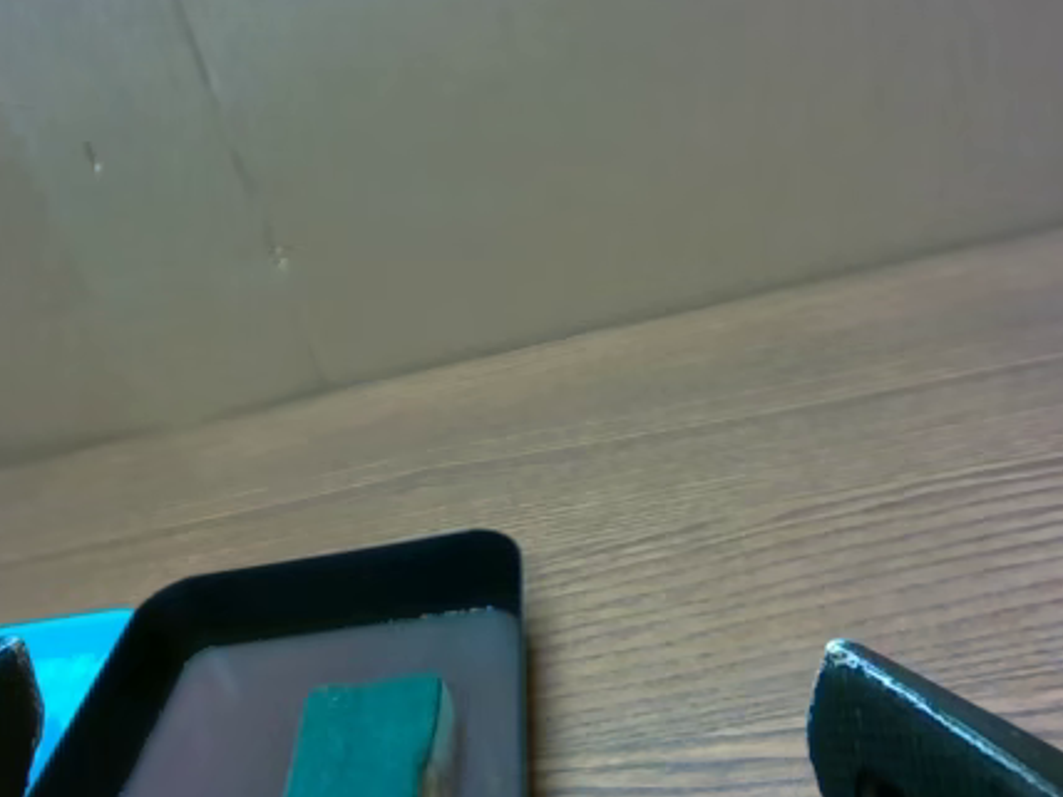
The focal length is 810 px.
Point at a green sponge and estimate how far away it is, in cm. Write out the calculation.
Location: (373, 746)
Edge pixels: (294, 756), (450, 756)
Apparent span = 450 - 294 = 156 px
Real span ≈ 5.7 cm
Distance = focal length * real span / apparent span = 810 * 5.7 / 156 = 29.6 cm
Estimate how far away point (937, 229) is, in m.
0.563
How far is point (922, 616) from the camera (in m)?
0.305
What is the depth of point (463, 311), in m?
0.617
